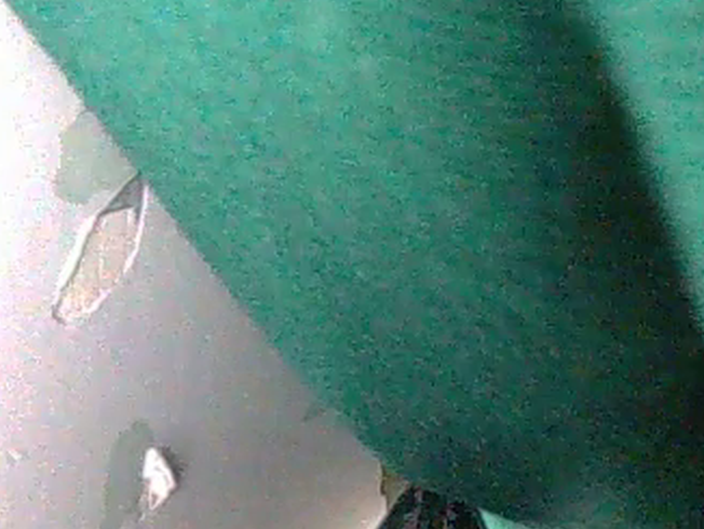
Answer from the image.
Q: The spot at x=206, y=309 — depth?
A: approx. 9 cm
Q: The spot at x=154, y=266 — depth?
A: approx. 8 cm
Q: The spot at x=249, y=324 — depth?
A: approx. 10 cm
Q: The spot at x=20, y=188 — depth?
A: approx. 7 cm
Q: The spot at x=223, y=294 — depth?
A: approx. 9 cm
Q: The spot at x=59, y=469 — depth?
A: approx. 8 cm
